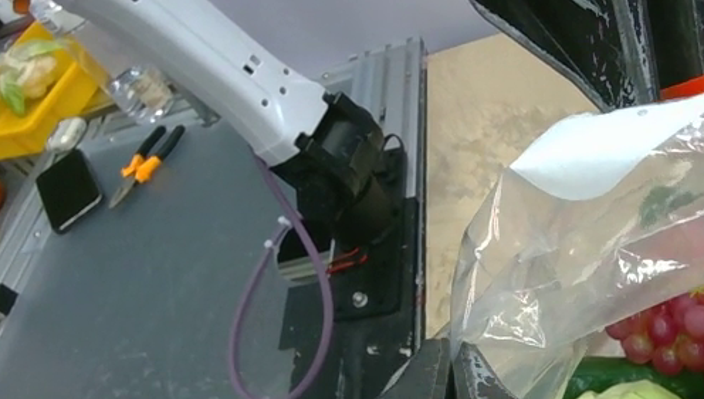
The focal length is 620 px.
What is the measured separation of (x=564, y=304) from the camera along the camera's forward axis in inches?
4.79

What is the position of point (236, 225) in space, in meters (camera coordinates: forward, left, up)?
(0.722, 0.125, -0.029)

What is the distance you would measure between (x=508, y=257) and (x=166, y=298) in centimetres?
62.0

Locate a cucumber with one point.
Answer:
(615, 379)

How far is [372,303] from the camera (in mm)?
555

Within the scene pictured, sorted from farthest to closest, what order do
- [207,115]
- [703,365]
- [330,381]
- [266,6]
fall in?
[207,115] > [266,6] > [330,381] > [703,365]

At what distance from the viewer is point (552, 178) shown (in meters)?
0.121

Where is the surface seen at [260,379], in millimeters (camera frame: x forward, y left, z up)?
(567, 78, -160)

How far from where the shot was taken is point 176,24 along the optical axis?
45.8cm

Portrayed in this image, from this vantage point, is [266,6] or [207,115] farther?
[207,115]

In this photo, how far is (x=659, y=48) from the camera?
0.164 meters

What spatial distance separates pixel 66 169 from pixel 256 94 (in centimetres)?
58.8

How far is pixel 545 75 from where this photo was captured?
656 mm

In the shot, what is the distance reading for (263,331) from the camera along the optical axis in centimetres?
60.2

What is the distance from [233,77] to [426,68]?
0.346 m

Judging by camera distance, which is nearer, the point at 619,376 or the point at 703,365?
the point at 703,365

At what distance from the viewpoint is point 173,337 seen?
65.3 cm

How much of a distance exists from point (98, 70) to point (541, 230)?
91.0 cm
